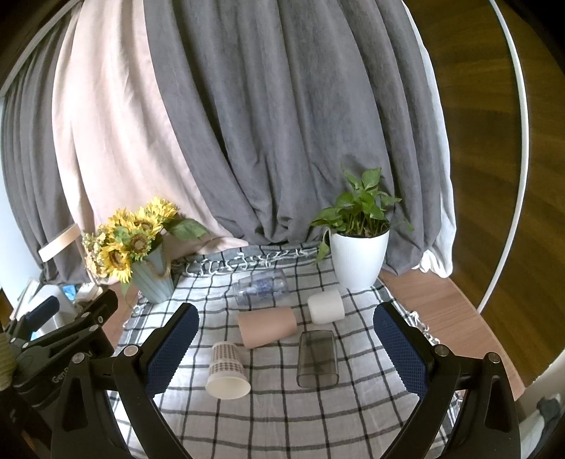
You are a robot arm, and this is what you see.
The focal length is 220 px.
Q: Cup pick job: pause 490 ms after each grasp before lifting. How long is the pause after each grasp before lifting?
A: The pause is 490 ms after each grasp.
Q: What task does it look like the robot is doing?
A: It looks like it's getting ready to pick up or sort the cups on the table.
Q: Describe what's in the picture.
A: Several cups lie or stand on a checked tablecloth by a curtained window, with sunflowers and a potted plant behind them and black gripper fingers in the foreground.
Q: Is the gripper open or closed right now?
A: Wide open
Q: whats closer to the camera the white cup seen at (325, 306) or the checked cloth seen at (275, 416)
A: the checked cloth
